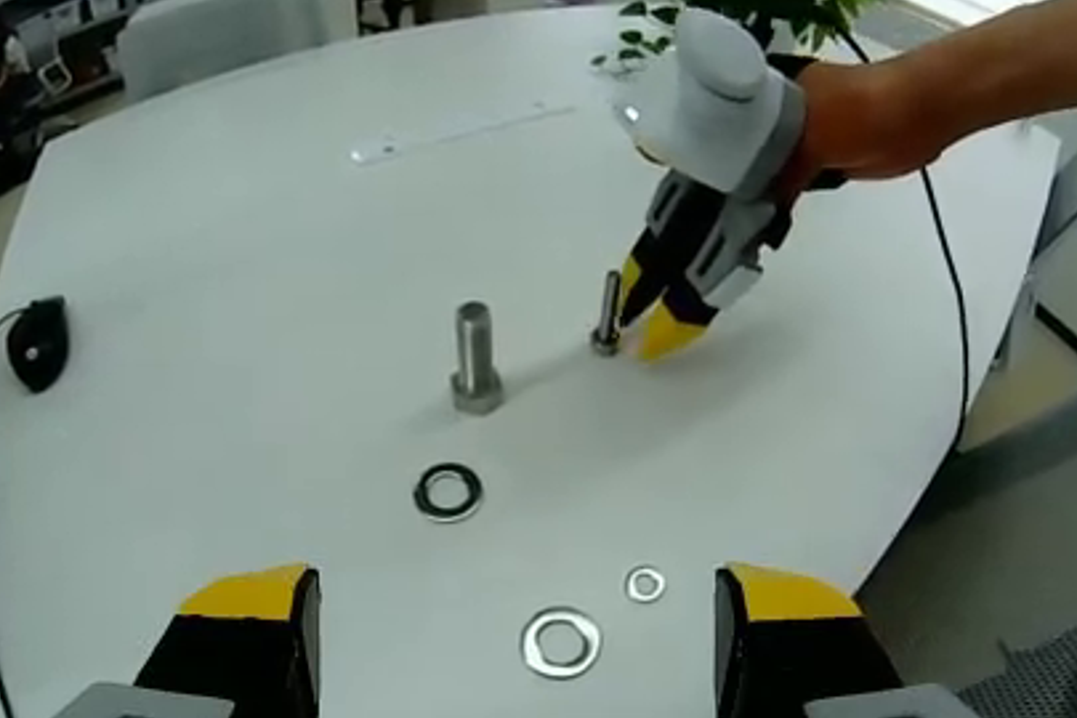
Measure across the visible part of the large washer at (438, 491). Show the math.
Actual size ≈ 3.7 cm
Edge pixels: (413, 491), (482, 491)
Size in the image = 482 - 413 = 69 px
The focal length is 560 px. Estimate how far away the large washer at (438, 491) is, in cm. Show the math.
Distance from the camera = focal length * actual size / size in the image = 560 * 3.7 / 69 = 30.0 cm
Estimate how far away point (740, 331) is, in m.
0.386
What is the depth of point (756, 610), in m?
0.082
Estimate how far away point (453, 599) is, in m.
0.247
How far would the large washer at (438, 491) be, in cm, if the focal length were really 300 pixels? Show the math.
Distance from the camera = focal length * actual size / size in the image = 300 * 3.7 / 69 = 16.1 cm
